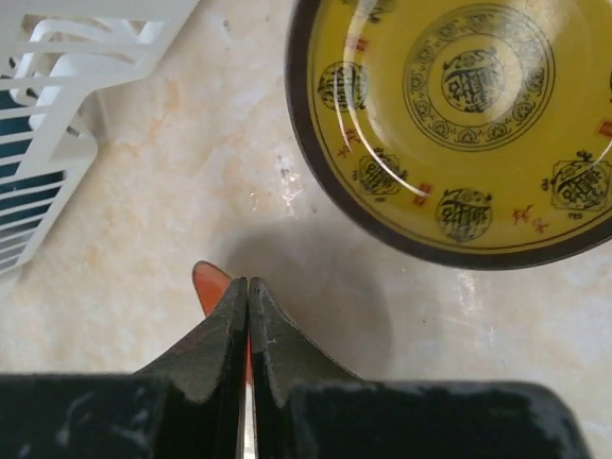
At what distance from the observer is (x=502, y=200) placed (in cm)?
19.2

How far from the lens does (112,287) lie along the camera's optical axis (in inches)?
13.88

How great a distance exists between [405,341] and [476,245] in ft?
0.23

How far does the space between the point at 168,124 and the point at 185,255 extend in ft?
0.28

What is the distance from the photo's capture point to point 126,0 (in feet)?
0.61

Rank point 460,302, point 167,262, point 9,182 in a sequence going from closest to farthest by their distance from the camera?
point 460,302 < point 9,182 < point 167,262

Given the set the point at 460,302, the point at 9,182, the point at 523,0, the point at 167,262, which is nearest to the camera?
the point at 523,0

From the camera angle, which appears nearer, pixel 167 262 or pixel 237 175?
pixel 237 175

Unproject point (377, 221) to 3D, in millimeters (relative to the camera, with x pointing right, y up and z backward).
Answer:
(31, 4, -209)

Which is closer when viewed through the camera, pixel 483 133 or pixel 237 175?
pixel 483 133

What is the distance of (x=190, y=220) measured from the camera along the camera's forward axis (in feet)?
0.95

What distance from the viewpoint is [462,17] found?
18.2 cm

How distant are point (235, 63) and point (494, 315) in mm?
179

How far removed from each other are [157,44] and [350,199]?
0.13 metres

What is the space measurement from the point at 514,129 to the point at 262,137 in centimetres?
12.2

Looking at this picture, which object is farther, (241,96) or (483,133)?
(241,96)

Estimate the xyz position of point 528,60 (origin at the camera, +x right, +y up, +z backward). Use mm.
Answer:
(82, 63, -177)

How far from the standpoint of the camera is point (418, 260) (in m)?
0.23

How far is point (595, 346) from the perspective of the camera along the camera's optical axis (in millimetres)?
198

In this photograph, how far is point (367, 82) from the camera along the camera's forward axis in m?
0.20

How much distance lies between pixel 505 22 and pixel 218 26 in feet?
0.46

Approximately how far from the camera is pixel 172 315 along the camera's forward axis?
0.32 m

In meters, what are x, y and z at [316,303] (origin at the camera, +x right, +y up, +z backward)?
(0.005, -0.041, -0.260)
